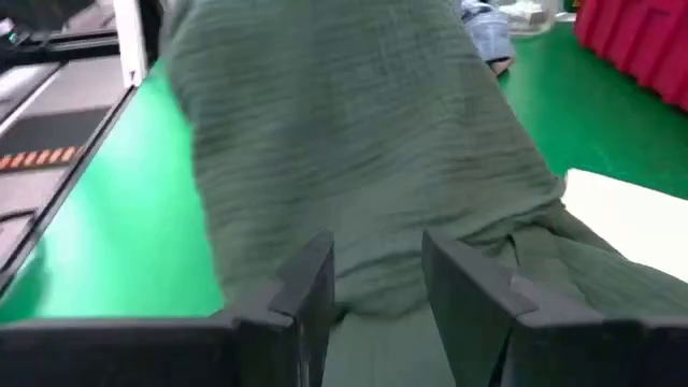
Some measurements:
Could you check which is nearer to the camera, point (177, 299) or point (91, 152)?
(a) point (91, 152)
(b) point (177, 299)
(b) point (177, 299)
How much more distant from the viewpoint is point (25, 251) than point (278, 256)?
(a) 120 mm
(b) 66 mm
(b) 66 mm
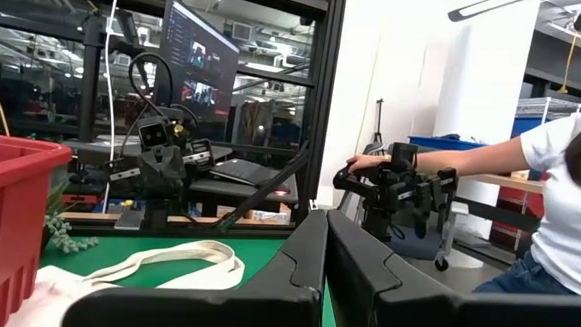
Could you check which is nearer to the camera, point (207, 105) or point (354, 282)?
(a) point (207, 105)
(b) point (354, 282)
(b) point (354, 282)
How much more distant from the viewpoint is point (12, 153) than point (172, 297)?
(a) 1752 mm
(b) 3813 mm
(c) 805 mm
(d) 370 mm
(d) 370 mm
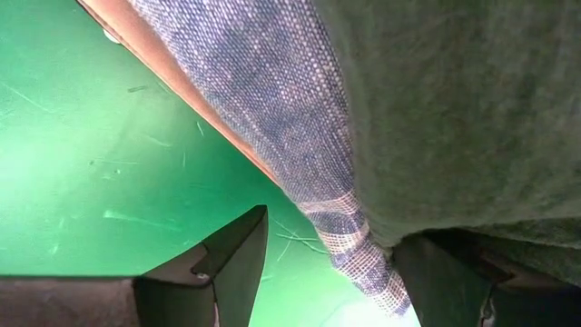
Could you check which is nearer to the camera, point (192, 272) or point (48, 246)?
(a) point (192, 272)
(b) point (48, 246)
(a) point (192, 272)
